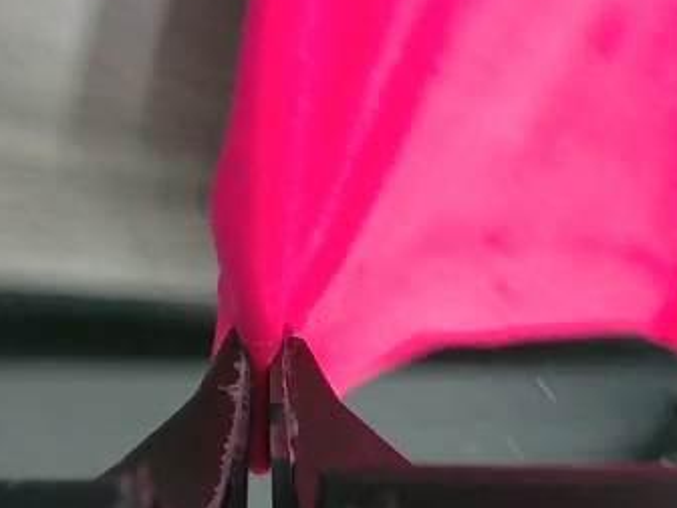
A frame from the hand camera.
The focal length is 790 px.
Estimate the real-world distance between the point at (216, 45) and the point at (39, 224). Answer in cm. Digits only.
4.8
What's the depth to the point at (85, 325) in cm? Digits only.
16.4
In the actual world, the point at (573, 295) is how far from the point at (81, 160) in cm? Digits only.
14.6
